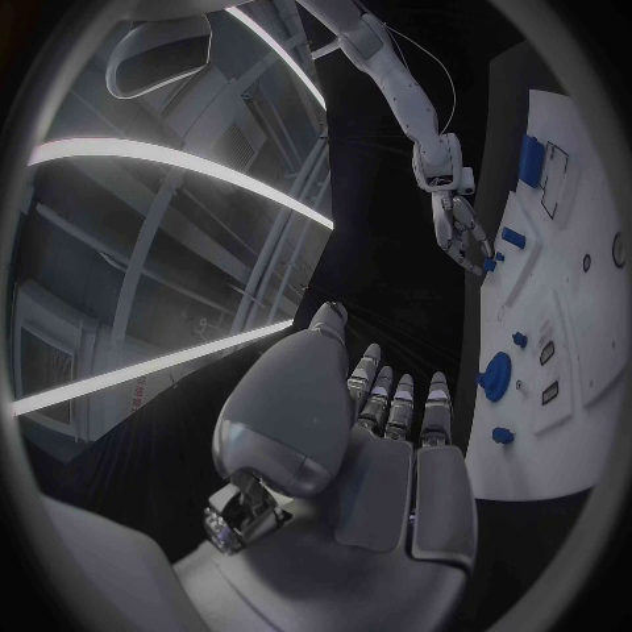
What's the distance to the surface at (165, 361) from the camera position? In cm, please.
Approximately 119 cm.
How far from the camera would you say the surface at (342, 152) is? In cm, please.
Approximately 125 cm.
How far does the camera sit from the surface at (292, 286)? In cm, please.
Approximately 298 cm.
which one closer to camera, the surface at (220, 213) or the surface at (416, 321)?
The surface at (416, 321).
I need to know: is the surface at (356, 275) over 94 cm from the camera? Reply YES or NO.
YES.
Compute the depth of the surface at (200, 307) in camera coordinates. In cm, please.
Approximately 204 cm.
